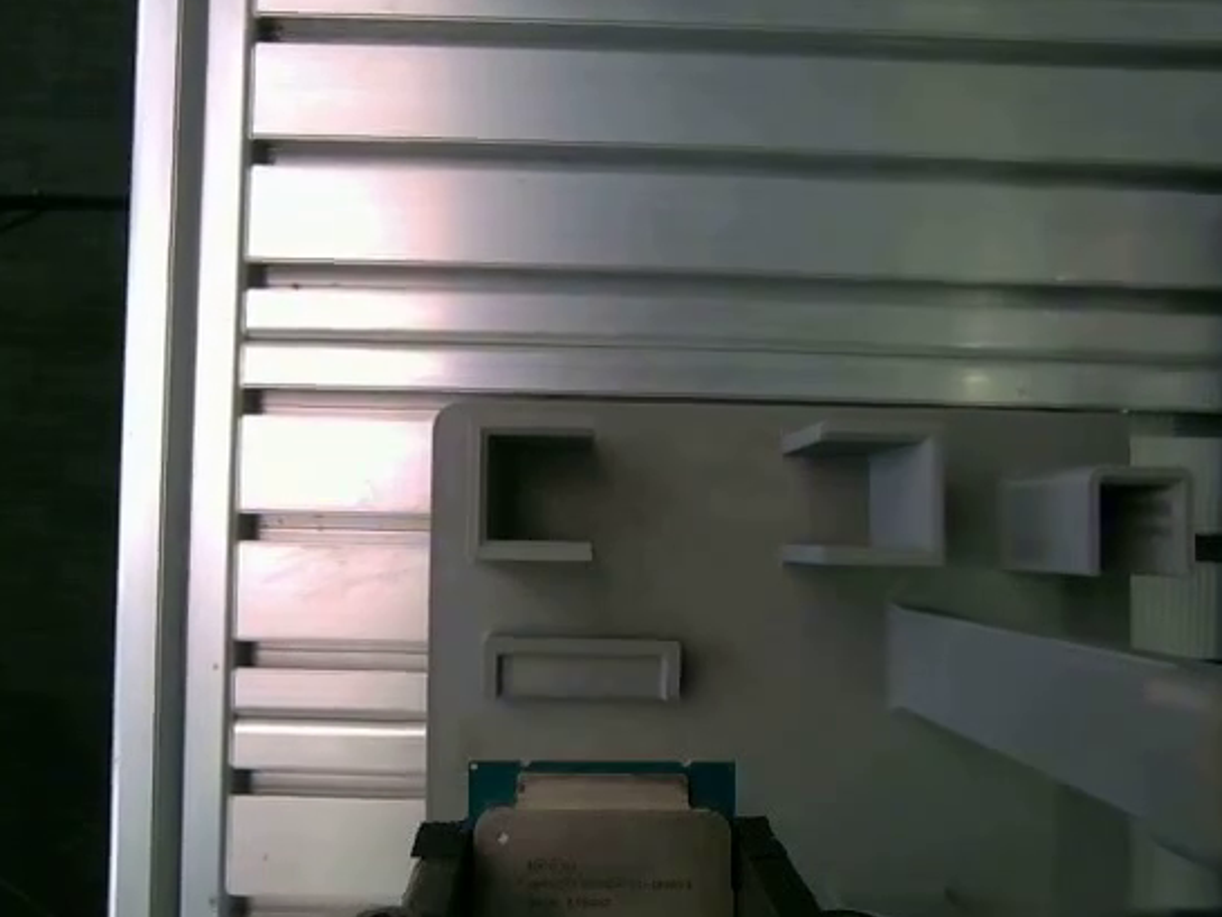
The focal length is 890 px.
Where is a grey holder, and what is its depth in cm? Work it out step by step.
Pixel: (1084, 521)
Endpoints: (1097, 467), (1097, 575)
Span in pixels = 575 − 467 = 108 px
True span ≈ 2.9 cm
Distance from the camera = focal length × true span / span in pixels = 890 × 2.9 / 108 = 23.9 cm
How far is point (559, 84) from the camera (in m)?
0.282
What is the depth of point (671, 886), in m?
0.145
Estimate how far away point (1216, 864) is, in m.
0.135
